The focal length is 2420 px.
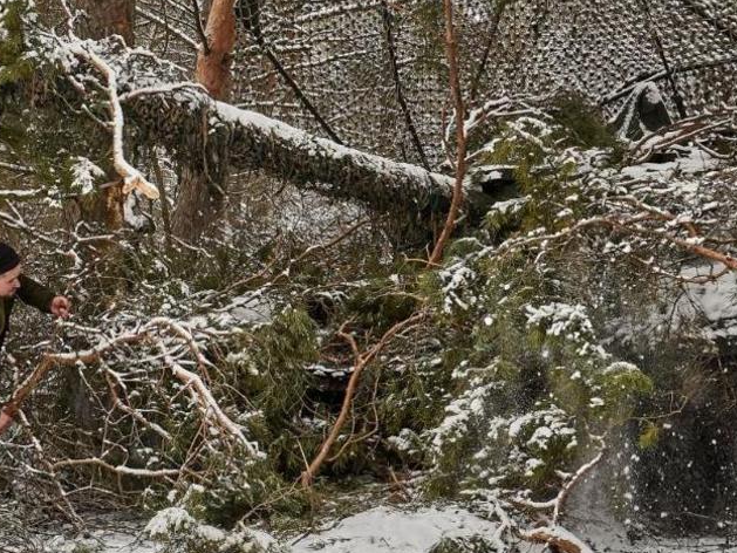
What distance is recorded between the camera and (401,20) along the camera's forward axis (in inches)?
587

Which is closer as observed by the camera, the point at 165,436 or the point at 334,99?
the point at 165,436

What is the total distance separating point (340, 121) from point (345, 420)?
335 centimetres

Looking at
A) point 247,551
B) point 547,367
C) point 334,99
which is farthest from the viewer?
point 334,99

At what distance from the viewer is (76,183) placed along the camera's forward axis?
11.4 m

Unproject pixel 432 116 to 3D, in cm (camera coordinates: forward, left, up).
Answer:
(1513, -40, 100)

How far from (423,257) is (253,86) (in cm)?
300

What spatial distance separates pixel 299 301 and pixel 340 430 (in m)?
0.96

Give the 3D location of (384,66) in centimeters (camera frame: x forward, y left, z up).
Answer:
(1515, -10, 131)

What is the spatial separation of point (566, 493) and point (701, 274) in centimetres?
181

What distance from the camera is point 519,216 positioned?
12.4 meters

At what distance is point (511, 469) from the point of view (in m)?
11.1

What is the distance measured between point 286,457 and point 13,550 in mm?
2387

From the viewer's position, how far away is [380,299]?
13602mm

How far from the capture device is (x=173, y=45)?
2413 cm

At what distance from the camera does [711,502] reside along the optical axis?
11863 mm

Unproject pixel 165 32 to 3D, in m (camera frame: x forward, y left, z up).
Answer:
(20.66, 1.73, 2.08)

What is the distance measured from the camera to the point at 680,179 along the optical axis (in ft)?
39.4

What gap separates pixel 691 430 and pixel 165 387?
2736mm

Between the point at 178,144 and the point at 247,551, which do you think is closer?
the point at 247,551

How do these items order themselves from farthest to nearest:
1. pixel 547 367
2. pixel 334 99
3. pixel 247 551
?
pixel 334 99
pixel 547 367
pixel 247 551

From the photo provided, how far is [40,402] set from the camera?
13.4m

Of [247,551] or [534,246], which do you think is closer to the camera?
[247,551]
